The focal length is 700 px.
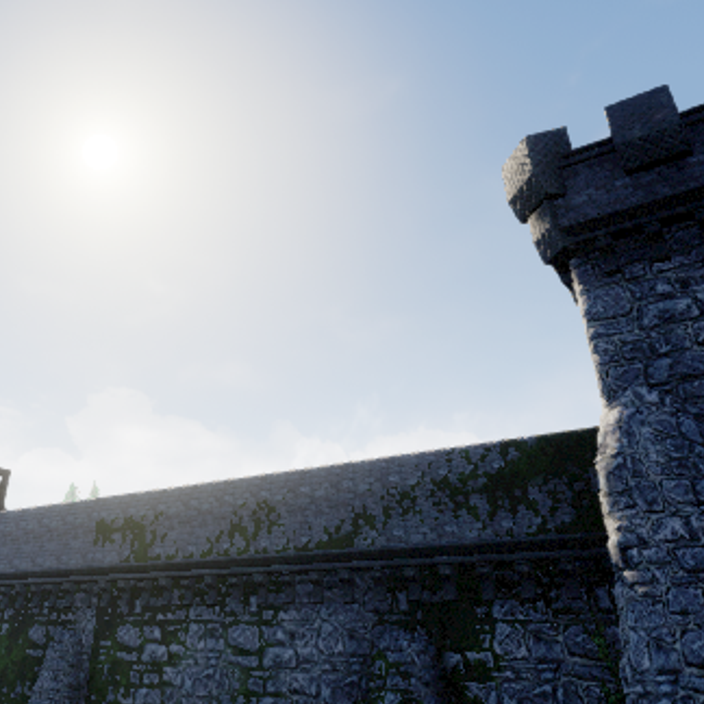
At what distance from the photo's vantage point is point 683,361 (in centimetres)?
1611

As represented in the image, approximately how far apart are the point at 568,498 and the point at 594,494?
1.97 ft

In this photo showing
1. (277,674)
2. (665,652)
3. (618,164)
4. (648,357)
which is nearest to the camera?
(665,652)

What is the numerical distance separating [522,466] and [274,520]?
7.77m

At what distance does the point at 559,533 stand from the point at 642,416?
4303 millimetres

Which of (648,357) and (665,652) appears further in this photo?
(648,357)

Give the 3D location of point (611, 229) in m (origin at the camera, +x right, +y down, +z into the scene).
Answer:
(5.76, -2.97, 17.27)

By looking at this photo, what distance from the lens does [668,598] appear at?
46.8ft

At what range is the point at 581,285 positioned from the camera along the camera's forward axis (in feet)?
58.1

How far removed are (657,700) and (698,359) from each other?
6.46m

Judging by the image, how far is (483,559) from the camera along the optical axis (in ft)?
63.6

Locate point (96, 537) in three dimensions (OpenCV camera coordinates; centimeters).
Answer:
(-984, 697, 2599)

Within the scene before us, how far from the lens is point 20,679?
26.1 metres

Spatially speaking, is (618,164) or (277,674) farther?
(277,674)

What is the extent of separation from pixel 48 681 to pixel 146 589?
4726 millimetres

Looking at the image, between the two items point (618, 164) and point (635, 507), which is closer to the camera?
point (635, 507)

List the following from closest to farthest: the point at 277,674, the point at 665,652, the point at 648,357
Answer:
the point at 665,652 → the point at 648,357 → the point at 277,674

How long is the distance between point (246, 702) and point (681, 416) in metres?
14.5

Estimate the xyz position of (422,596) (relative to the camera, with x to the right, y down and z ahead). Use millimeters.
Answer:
(1604, 6392, 20240)

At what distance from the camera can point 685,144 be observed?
16.7 metres

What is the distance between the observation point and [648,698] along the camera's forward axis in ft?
46.1

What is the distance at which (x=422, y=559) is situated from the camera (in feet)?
66.0

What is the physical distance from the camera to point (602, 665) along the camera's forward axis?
17.9 meters
